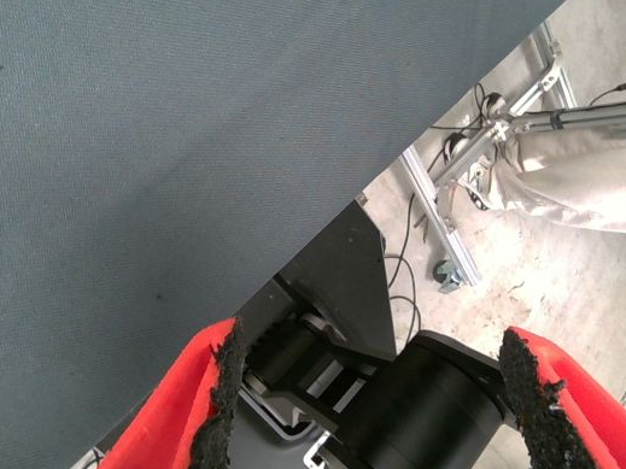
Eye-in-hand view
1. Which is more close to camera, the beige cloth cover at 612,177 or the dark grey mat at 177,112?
The dark grey mat is the nearer one.
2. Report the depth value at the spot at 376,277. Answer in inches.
Approximately 38.7 inches.
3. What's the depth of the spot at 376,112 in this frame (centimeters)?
Roughly 21.9 centimeters.
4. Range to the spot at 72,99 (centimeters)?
It's roughly 15.8 centimeters from the lens.
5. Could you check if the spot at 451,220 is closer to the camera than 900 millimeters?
no
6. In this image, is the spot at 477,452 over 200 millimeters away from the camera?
yes
